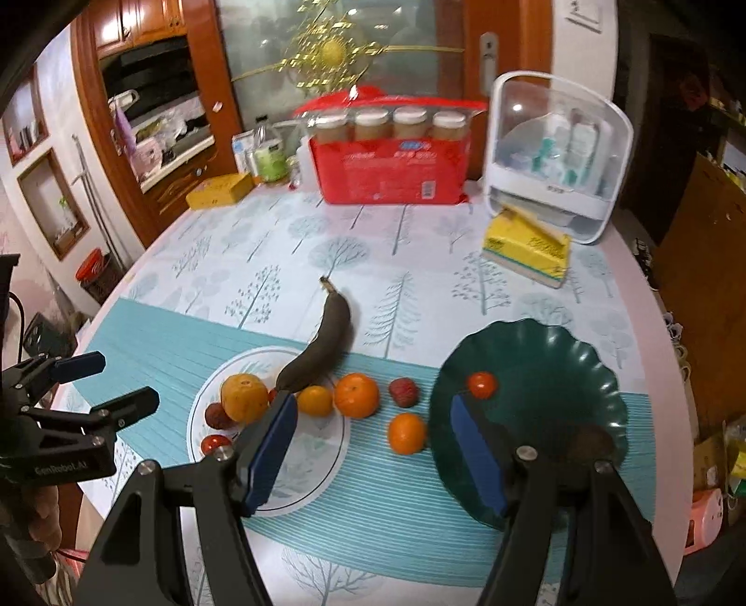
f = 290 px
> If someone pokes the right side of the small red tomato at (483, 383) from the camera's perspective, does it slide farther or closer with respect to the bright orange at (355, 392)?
closer
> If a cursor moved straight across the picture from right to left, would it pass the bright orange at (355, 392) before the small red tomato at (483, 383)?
no
